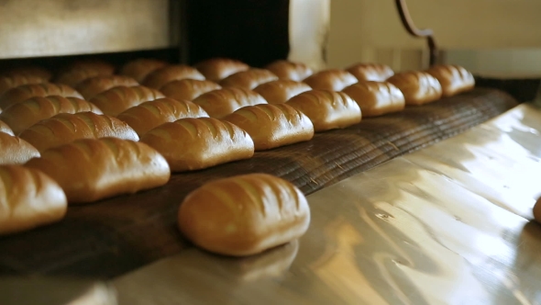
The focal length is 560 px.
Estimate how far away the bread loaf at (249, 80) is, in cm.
279.9
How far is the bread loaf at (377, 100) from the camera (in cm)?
238.1
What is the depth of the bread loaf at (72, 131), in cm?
157.9
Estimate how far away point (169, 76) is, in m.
2.84
